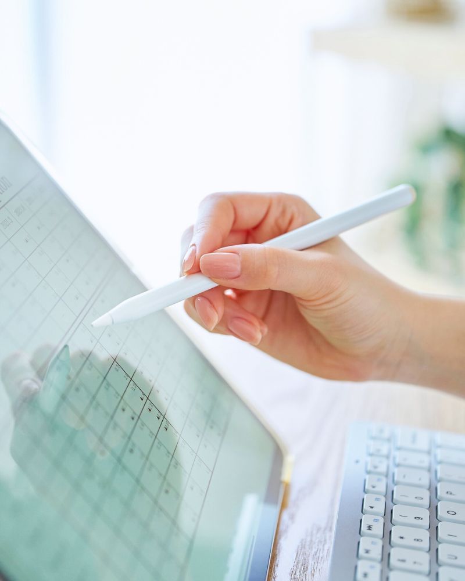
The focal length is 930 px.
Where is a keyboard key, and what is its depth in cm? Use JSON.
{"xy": [409, 560], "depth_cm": 33.8}
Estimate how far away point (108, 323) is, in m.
0.362
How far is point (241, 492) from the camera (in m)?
0.384
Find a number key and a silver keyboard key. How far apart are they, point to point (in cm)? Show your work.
Number key: pixel (410, 538), depth ≈ 34.9 cm
Silver keyboard key: pixel (410, 516), depth ≈ 36.0 cm
Offset in the image plane ≈ 0.6 cm
Depth offset = 36.0 - 34.9 = 1.1 cm
Distance = √(offset in the image plane² + depth offset²) = √(0.6² + 1.1²) = 1.3 cm
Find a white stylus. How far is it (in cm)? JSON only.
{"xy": [285, 240], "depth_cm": 42.1}
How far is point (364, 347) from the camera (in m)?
0.467
